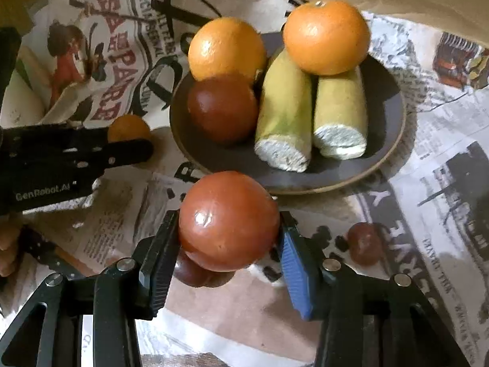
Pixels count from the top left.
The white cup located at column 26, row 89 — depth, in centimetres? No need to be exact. 30 cm.
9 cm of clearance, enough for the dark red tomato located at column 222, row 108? Yes.
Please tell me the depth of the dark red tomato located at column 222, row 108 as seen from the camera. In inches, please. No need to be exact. 6 in.
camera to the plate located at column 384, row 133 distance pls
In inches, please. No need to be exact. 6 in.
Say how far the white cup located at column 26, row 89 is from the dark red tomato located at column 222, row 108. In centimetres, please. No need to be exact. 37 cm.
